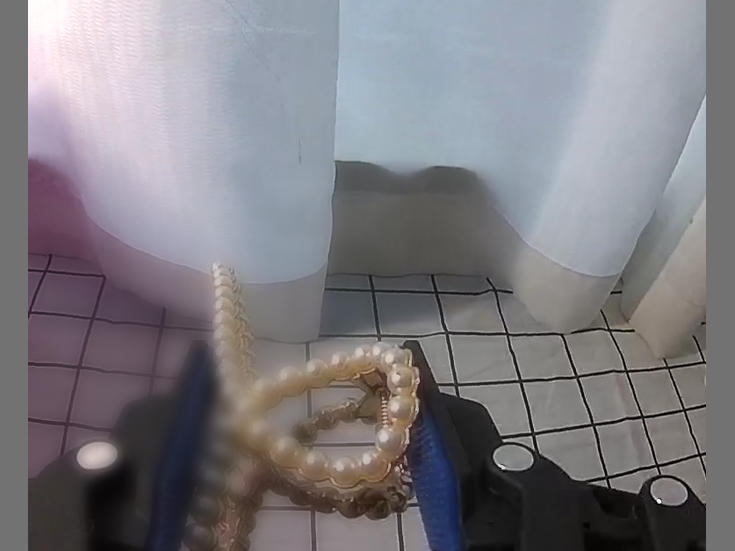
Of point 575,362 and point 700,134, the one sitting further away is point 575,362.
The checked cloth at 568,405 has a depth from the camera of 34.9 centimeters.
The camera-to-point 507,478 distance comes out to 7.7 centimeters.
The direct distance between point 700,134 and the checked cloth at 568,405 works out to 20.6 centimeters.
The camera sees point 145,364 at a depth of 31.0 centimeters.
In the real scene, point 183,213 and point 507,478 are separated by 21.4 centimeters, point to point.
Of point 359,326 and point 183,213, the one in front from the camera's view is point 183,213.
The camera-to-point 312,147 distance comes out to 23.3 centimeters.
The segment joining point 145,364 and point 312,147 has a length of 17.7 centimeters.
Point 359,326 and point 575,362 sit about 16.2 centimeters from each other.
